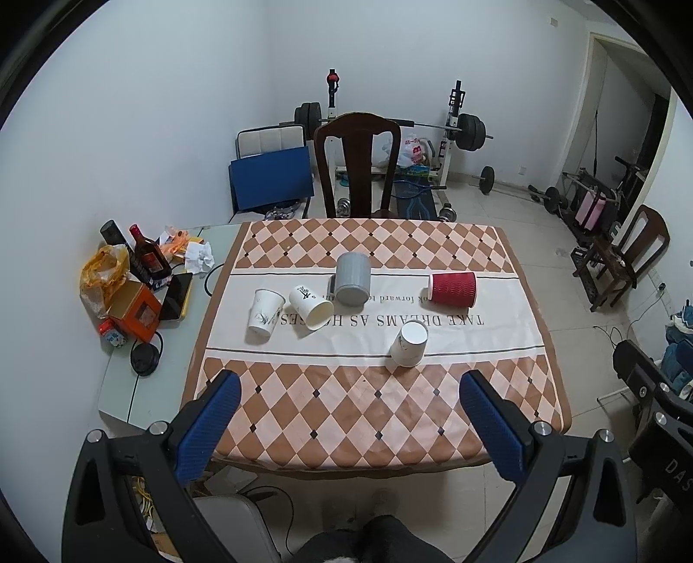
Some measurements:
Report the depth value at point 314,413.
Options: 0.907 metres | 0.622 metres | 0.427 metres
0.427 metres
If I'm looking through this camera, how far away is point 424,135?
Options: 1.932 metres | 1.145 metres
1.932 metres
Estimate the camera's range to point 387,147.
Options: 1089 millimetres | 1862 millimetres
1862 millimetres
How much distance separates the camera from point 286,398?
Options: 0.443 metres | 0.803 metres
0.443 metres
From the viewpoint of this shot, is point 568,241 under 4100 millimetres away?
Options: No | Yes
Yes
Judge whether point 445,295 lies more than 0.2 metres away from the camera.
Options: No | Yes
Yes
